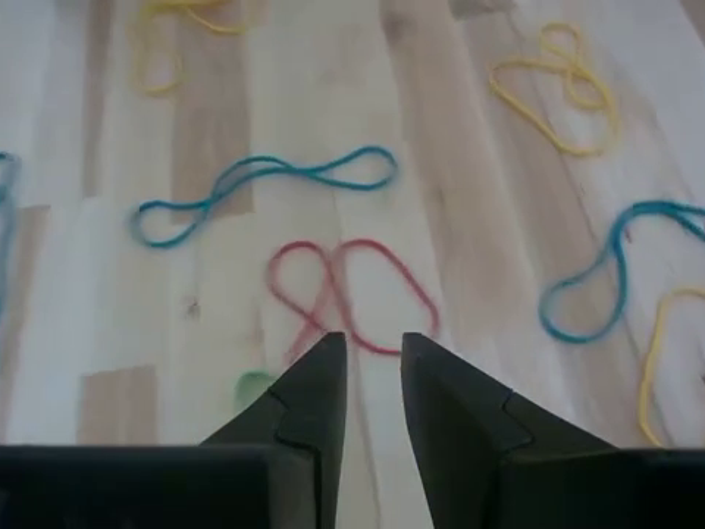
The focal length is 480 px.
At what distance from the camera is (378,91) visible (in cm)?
27.9

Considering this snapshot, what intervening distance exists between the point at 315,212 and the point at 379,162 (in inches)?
1.78

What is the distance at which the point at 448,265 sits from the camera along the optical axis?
0.235 metres

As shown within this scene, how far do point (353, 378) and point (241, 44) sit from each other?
219 mm

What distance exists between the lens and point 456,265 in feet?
0.771

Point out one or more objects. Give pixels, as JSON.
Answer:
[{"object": "blue band", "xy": [265, 174]}, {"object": "red band", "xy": [350, 299]}, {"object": "yellow band", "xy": [560, 81]}]

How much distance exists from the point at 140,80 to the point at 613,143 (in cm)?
27.7

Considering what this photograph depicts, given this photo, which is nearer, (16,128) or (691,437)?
(691,437)

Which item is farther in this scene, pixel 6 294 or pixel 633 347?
pixel 6 294

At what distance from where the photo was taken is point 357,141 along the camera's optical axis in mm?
266

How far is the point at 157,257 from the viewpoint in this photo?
9.59 inches

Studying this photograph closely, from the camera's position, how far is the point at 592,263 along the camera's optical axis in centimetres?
23.2

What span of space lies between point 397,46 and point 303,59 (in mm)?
58

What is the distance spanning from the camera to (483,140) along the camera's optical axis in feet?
0.861

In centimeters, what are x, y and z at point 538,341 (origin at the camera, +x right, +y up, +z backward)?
(8.3, -3.5, -21.9)

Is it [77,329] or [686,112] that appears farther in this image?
[686,112]

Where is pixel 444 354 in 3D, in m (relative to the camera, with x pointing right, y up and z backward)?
(0.018, -0.018, -0.094)

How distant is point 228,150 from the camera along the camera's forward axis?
0.268 meters
